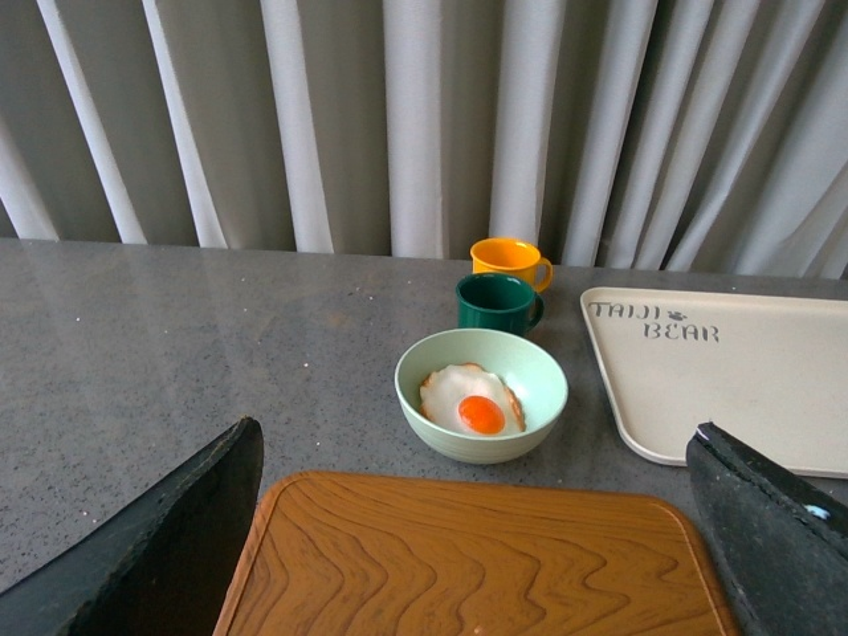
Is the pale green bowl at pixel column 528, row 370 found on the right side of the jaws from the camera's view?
Yes.

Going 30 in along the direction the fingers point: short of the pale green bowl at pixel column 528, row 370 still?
No.

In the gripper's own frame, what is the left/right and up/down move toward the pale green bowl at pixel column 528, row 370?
3.1 in to the right; 7.1 in down.

